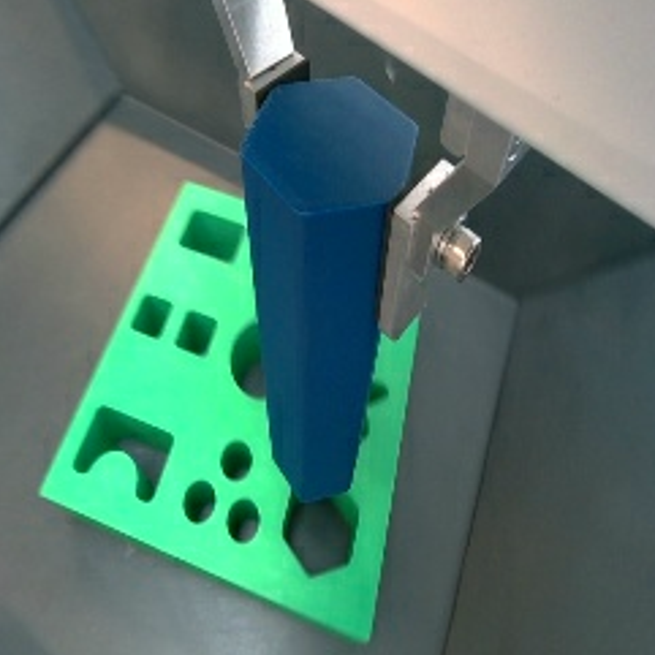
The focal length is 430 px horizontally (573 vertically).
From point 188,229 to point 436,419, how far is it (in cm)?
25.5

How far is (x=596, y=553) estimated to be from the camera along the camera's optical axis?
10.45 inches

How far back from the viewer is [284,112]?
12.5cm

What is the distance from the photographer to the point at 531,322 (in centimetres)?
40.0

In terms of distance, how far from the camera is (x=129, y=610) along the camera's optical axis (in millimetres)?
299

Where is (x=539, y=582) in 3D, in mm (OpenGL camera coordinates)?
(139, -126, -279)

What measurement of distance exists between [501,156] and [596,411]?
0.910 feet

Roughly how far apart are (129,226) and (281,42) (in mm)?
349

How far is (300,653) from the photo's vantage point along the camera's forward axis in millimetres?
296

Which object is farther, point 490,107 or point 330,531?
point 330,531

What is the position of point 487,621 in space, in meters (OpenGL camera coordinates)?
(0.109, -0.150, -0.288)

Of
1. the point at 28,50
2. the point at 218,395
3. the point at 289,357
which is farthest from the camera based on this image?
the point at 28,50

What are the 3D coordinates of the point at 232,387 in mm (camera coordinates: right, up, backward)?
(-72, -34, -317)

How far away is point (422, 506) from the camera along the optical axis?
342 millimetres

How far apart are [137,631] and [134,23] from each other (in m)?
0.45

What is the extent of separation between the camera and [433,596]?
31.6 cm

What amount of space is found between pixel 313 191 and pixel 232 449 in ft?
0.75

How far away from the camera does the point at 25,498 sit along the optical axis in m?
0.32

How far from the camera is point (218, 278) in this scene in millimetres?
354

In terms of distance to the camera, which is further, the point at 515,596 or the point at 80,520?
the point at 80,520

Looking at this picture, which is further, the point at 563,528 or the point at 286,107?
the point at 563,528

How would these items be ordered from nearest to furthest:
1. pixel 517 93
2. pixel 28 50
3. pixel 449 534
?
pixel 517 93, pixel 449 534, pixel 28 50

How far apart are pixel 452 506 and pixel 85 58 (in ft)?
1.74
